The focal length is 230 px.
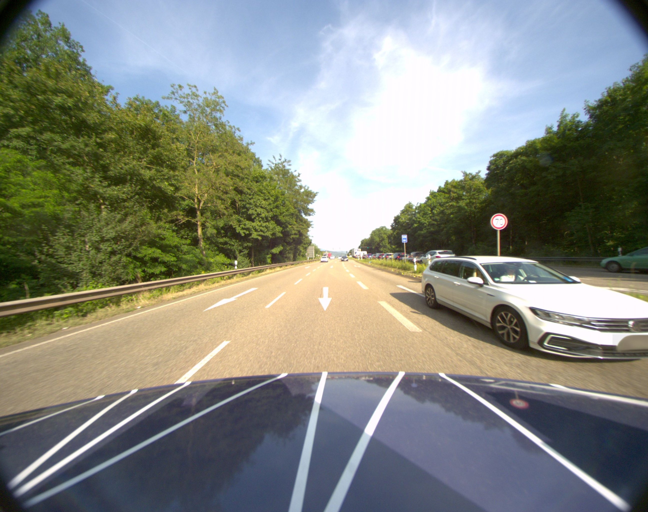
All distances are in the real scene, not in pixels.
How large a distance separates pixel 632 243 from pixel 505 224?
1689cm

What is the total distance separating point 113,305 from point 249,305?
4.16 meters

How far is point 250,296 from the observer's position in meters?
10.0

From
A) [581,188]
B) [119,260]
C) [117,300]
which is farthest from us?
[581,188]

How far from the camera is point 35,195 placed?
1148cm

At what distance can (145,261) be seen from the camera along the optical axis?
20.0m

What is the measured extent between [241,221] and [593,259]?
28465 millimetres

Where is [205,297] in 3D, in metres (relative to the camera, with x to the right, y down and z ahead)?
(-5.30, 1.71, 10.12)

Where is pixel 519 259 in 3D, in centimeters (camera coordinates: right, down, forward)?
(1998, 7, 2343)

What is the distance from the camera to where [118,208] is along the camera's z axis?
912 centimetres

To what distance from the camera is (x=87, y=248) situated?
850cm

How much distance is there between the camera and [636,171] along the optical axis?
1546 centimetres

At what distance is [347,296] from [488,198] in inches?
1424

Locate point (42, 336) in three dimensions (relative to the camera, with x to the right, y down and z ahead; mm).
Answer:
(-6394, 1751, 5147)

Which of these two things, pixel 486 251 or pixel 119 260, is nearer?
pixel 119 260

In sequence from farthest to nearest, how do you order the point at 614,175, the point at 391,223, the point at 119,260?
the point at 391,223 > the point at 614,175 > the point at 119,260

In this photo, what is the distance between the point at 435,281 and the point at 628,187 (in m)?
21.4

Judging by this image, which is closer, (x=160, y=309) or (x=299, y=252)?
(x=160, y=309)

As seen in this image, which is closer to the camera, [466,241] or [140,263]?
[140,263]

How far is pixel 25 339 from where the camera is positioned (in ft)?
16.4

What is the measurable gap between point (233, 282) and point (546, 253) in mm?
29174

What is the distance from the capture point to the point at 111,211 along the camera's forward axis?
9.12m

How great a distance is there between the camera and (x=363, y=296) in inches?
364
